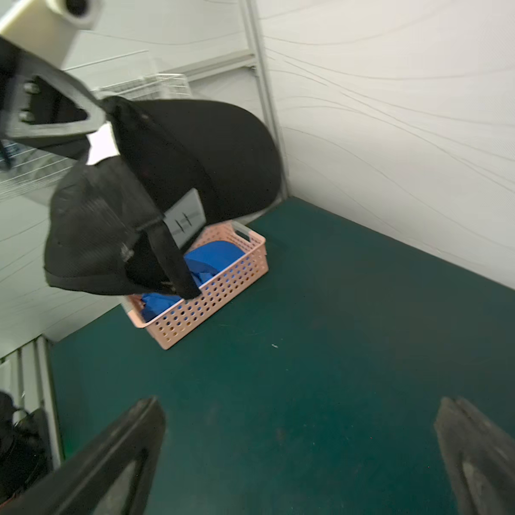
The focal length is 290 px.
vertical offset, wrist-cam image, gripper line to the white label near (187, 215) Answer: Up: 0.3cm.
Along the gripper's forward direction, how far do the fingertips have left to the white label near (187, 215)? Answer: 16.9cm.
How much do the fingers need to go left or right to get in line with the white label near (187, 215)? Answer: Left: 9.5cm.
